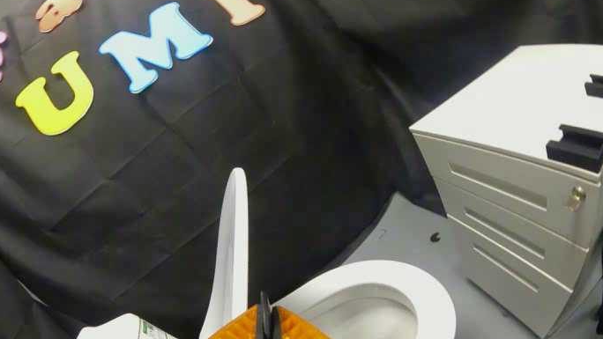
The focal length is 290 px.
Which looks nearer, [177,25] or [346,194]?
[177,25]

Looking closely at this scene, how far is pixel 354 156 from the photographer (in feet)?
4.15

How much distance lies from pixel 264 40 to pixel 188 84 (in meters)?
0.38

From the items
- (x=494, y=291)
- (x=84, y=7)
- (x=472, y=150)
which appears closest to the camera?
(x=472, y=150)

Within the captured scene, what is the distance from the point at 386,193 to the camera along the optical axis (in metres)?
1.35

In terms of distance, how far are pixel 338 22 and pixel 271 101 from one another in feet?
1.58

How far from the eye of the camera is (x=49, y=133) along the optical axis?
76.3 centimetres

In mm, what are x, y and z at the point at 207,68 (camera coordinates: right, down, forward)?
(-344, -447, 992)

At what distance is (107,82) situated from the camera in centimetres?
84.5

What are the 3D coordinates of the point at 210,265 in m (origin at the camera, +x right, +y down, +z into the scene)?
(-0.351, 0.427, 1.024)

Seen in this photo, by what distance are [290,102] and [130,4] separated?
0.85 metres

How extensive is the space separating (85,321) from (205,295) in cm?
56.9

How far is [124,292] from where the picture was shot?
0.87m

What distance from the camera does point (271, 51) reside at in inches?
43.05

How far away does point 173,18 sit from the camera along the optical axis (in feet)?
3.01

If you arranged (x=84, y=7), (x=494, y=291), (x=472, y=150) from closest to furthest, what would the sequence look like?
(x=472, y=150), (x=494, y=291), (x=84, y=7)

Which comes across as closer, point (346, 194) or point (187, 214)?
point (187, 214)

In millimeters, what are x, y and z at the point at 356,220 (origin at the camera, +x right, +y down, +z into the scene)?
(256, 266, 1294)

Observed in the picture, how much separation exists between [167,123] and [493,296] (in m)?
1.18

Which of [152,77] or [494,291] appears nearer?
[494,291]

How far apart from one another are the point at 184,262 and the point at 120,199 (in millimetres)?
369

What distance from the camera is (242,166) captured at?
1057 mm

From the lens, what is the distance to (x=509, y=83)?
0.44m
